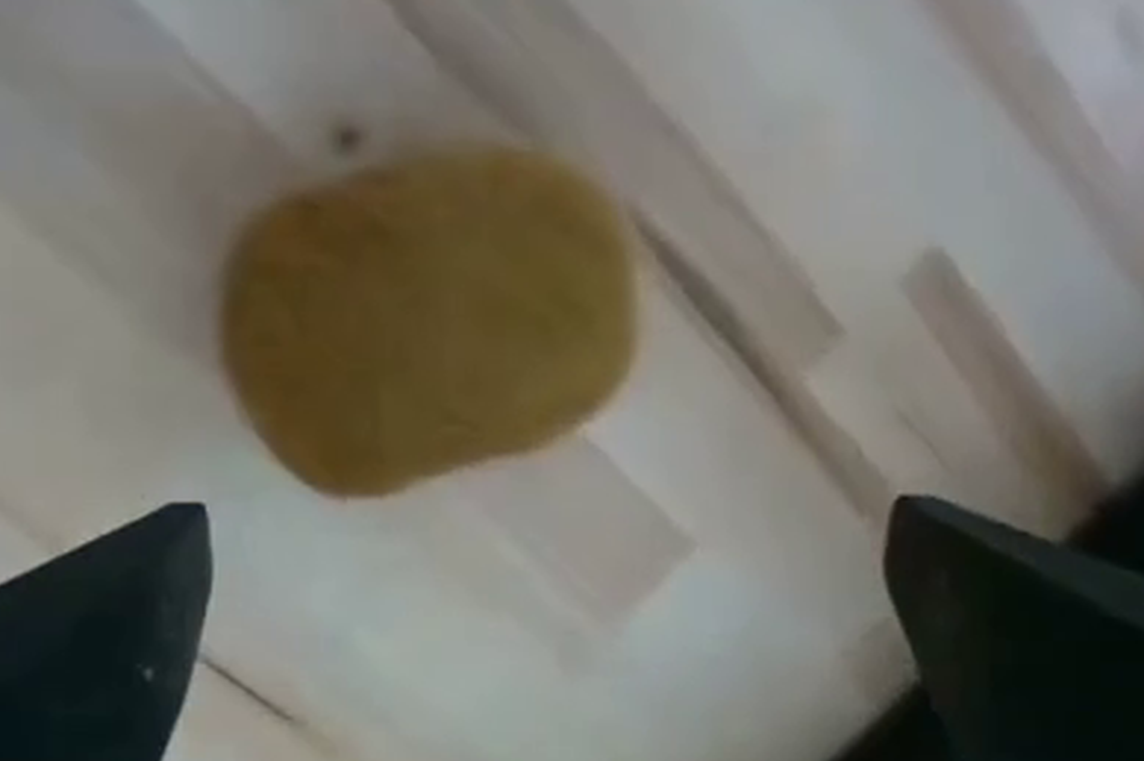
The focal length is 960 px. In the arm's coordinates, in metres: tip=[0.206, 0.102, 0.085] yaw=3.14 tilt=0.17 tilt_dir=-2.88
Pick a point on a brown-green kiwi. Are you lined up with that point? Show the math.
Brown-green kiwi: pixel (424, 315)
Where the gripper would land: (502, 416)
Offset right in the image: about -0.012 m
Offset up in the image: about 0.017 m
Image right, in the arm's axes = (cos(yaw), sin(yaw)) = (cos(3.14), sin(3.14)) = (-1.000, 0.002)
Image up, in the arm's axes = (-sin(yaw), cos(yaw)) = (-0.002, -1.000)
Move = offset right * image right + offset up * image up = -0.012 * (-1.000, 0.002) + 0.017 * (-0.002, -1.000) = (0.012, -0.017) m
Target = tip + move = (0.206, 0.102) + (0.012, -0.017) = (0.218, 0.085) m
Length of the move = sqrt(0.012^2 + (-0.017)^2) = 0.021 m
Lined up (within 0.02 m)? 0.021 >= 0.02, so no
